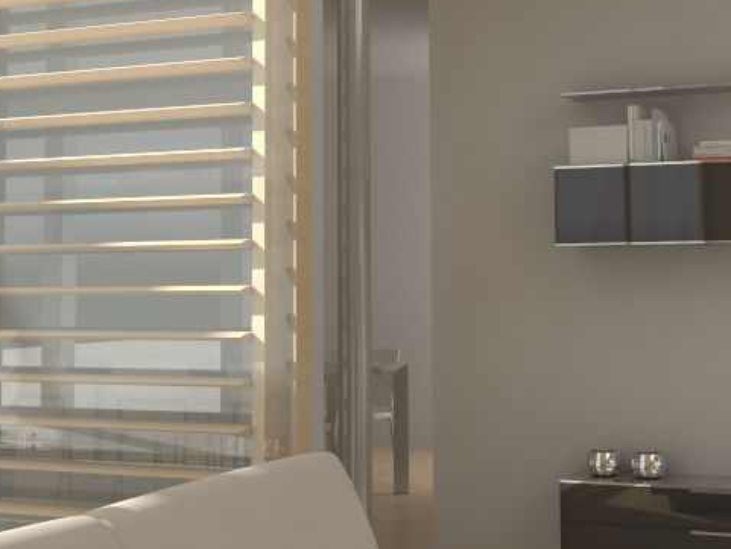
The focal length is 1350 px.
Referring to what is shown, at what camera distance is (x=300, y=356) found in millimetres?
4592

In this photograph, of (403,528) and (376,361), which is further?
(376,361)

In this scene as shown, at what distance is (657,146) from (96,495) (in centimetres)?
258

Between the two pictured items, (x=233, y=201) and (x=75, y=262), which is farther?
(x=233, y=201)

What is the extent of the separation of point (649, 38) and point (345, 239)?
1.53 metres

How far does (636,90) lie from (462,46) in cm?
87

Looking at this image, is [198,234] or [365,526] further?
[198,234]

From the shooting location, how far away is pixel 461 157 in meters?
5.71

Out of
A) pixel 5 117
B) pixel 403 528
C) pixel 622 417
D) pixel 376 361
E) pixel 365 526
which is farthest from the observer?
pixel 376 361

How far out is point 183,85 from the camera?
3.95m

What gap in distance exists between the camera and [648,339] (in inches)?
211

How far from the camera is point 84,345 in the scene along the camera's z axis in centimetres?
354

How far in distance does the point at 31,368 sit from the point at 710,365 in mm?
2882

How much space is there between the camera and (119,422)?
368 centimetres

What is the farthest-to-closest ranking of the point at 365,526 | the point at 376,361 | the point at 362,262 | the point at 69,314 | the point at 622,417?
the point at 376,361
the point at 622,417
the point at 362,262
the point at 69,314
the point at 365,526

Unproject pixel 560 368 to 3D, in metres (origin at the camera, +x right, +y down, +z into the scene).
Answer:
(0.79, 0.38, 5.52)

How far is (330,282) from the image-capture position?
10231 millimetres

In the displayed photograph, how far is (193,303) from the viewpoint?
4003 mm

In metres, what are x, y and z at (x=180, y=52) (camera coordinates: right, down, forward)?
(-0.54, -0.65, 3.93)

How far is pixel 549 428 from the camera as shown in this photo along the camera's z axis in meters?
5.54

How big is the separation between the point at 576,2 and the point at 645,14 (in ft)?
0.97

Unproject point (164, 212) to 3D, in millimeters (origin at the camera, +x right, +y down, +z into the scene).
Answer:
(-570, -179, 3866)

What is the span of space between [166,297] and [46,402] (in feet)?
1.90
